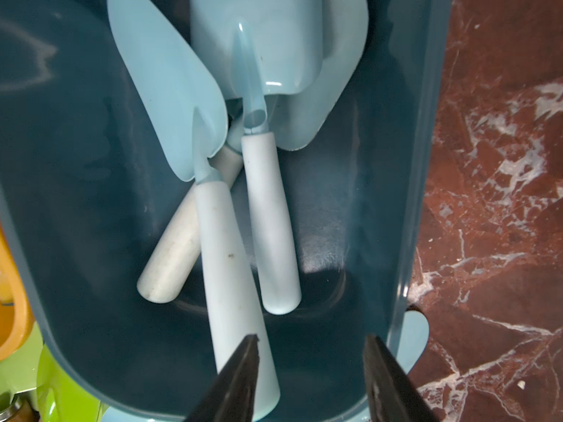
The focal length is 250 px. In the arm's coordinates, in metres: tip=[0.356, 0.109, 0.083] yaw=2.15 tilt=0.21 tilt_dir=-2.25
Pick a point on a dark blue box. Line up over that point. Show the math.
Dark blue box: pixel (63, 212)
Where the gripper would land: (320, 254)
Error right in the image ≈ -0.127 m
Error up in the image ≈ 0.038 m
Image right, in the arm's axes = (cos(yaw), sin(yaw)) = (cos(2.15), sin(2.15)) = (-0.547, 0.837)
Image up, in the arm's axes = (-sin(yaw), cos(yaw)) = (-0.837, -0.547)
Move = error right × image right + error up × image up = -0.127 × (-0.547, 0.837) + 0.038 × (-0.837, -0.547) = (0.038, -0.127) m
New position = tip + move = (0.356, 0.109) + (0.038, -0.127) = (0.394, -0.018) m
Distance to move = √(0.038² + (-0.127)²) = 0.133 m
Lined up before the move (within 0.02 m)? 0.133 ≥ 0.02, so no
